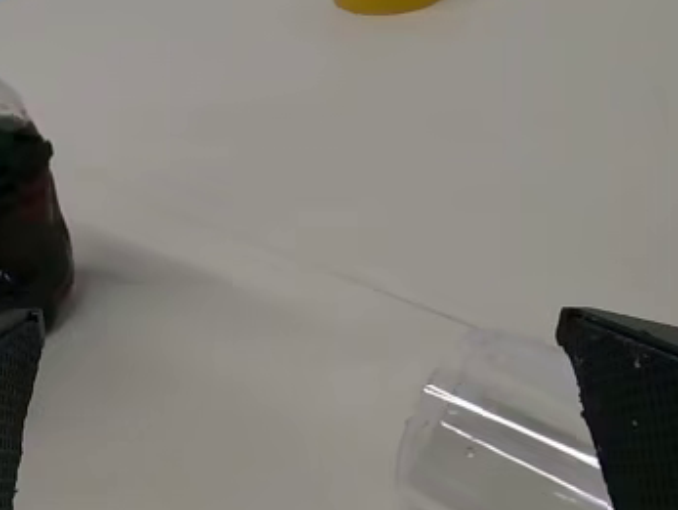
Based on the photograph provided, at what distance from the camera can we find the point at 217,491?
26.7cm

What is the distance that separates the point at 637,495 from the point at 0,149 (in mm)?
250

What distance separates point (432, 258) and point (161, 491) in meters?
0.159

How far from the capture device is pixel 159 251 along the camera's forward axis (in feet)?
1.215

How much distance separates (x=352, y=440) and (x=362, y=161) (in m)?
0.180

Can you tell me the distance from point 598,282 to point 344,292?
0.105 metres

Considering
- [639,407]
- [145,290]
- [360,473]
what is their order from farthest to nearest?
[145,290], [360,473], [639,407]

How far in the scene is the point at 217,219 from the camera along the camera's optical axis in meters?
0.386

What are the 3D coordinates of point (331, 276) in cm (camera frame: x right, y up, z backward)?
(-0.4, -1.0, -35.1)

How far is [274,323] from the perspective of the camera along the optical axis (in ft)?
1.081

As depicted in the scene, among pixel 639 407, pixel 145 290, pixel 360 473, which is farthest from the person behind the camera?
pixel 145 290

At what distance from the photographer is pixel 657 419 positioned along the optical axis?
0.286ft

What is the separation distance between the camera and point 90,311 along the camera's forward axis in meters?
0.339

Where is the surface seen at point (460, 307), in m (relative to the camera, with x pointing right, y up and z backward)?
(0.049, -0.022, -0.332)

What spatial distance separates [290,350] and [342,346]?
0.021 metres

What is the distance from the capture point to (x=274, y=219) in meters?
0.383

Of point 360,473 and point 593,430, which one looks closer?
point 593,430

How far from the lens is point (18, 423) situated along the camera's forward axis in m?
0.090

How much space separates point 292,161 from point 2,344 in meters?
0.345

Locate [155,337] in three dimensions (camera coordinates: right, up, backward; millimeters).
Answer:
(-79, -36, -326)

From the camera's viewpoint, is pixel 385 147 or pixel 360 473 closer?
pixel 360 473

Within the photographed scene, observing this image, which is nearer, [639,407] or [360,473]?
[639,407]

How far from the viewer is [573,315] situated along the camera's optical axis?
0.349 ft
